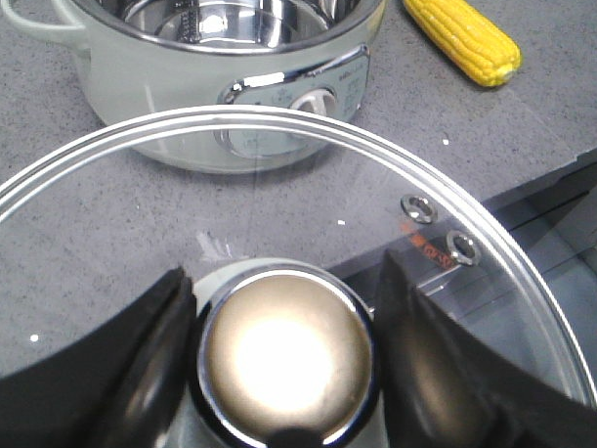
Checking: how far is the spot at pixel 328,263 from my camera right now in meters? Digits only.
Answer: 0.365
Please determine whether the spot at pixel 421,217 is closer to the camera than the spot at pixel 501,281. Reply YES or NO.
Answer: NO
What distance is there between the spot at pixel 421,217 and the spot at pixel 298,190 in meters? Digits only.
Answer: 0.184
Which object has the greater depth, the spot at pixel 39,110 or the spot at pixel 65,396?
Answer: spot at pixel 39,110
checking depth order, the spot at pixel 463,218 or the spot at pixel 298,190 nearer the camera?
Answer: spot at pixel 463,218
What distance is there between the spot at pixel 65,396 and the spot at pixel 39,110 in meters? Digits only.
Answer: 0.412
